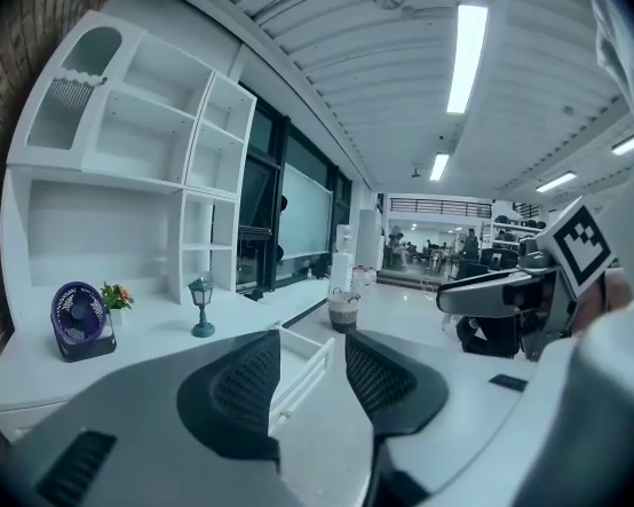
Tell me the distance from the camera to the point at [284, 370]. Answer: 1.8 ft
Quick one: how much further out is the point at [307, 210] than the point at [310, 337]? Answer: 2.7 ft
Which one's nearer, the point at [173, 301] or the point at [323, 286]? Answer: the point at [173, 301]
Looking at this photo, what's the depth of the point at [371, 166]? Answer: 12.0 ft
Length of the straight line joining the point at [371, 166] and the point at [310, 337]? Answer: 12.2 ft
